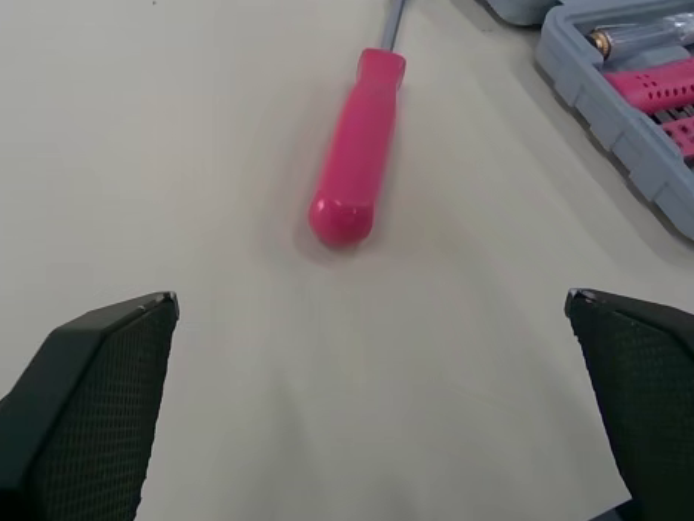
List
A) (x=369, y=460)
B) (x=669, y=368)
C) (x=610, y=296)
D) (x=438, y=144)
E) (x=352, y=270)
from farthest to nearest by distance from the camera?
(x=438, y=144)
(x=352, y=270)
(x=369, y=460)
(x=610, y=296)
(x=669, y=368)

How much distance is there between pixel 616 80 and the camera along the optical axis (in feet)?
0.71

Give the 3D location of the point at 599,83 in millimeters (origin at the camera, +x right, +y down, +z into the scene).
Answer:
(92, -64, 213)

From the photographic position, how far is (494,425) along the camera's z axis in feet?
0.51

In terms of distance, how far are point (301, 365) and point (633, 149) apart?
0.453 feet

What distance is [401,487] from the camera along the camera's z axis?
0.472 feet

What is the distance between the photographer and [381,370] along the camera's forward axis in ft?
0.52

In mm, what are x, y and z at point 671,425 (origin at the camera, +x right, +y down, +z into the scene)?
(41, 21, 74)

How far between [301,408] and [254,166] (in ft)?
0.27

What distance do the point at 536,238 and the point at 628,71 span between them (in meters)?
0.09

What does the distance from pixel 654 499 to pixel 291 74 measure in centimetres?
18.0

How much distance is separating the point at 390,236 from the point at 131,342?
0.369 ft

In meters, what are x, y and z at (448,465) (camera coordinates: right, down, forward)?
(0.026, 0.052, 0.148)

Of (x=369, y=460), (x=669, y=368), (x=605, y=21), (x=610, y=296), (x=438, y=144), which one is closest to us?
(x=669, y=368)

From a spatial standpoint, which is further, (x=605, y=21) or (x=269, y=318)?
(x=605, y=21)

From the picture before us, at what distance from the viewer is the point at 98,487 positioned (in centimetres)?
6.8

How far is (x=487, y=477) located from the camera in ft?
0.48

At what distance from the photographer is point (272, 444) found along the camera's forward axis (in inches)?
5.67

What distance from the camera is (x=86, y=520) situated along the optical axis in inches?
2.56

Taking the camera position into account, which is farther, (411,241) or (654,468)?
(411,241)

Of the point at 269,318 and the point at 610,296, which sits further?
the point at 269,318

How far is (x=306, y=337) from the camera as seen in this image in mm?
161

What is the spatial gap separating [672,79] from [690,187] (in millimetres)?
52
